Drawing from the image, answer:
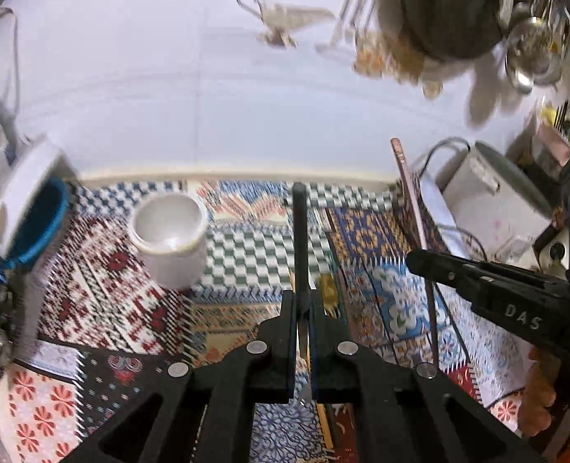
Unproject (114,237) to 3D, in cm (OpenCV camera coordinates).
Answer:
(-26.3, 0.9, 32.5)

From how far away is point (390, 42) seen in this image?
280 millimetres

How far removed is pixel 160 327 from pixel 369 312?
0.273 meters

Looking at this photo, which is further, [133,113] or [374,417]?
[133,113]

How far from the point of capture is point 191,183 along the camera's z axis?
40.2 cm

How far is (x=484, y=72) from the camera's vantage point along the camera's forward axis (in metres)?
0.307

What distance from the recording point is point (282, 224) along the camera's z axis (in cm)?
41.0

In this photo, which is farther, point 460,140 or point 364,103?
point 460,140

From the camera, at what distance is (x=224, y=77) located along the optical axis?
0.298 meters

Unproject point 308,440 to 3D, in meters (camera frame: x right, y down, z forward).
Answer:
(0.021, 0.224, 0.203)

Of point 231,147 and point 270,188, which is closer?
point 231,147

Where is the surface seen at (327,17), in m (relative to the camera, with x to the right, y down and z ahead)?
(0.050, -0.287, 0.248)

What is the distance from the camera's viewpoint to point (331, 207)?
18.05 inches

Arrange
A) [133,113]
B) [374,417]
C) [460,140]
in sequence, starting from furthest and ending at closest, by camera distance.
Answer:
[460,140]
[133,113]
[374,417]

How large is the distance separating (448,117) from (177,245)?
0.523 meters

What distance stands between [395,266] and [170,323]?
1.144ft

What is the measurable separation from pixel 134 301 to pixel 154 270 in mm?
60

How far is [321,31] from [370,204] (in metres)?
0.341

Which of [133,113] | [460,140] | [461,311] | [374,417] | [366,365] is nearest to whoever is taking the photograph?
[374,417]

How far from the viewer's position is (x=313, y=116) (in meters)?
0.373

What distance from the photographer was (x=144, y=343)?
0.794 ft

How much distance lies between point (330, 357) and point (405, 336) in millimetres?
299

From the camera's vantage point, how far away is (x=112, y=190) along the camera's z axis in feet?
1.169
